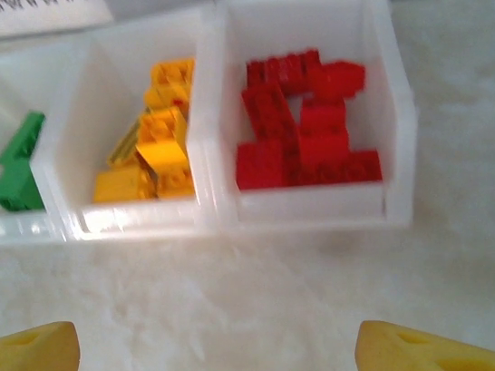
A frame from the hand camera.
Input: To push the red lego at pixel (258, 160) away from the green lego at pixel (14, 191), which side of the red lego at pixel (258, 160) does my hand go on, left or right, from the camera's view?
Output: left
Input: If the camera pans right, does the green lego at pixel (14, 191) leave the frame later or earlier than whatever is at the centre right now?
Output: earlier
